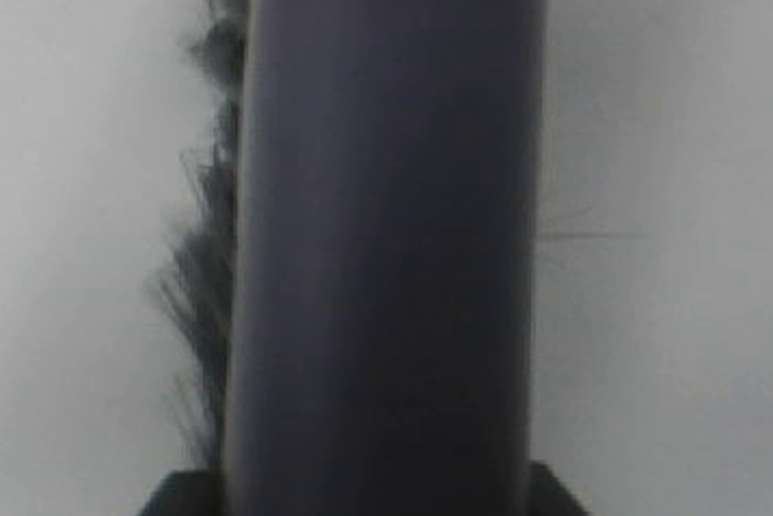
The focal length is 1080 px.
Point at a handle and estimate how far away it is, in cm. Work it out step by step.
Pixel: (383, 219)
Edges: (237, 299), (530, 309)
Size in pixels = sqrt((530 - 237)^2 + (309 - 299)^2) = 293 px
Actual size ≈ 3.0 cm
Distance = focal length * actual size / size in pixels = 1080 * 3.0 / 293 = 11.1 cm
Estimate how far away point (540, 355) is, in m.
0.198
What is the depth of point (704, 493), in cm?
20.8
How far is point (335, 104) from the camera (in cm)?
10.7
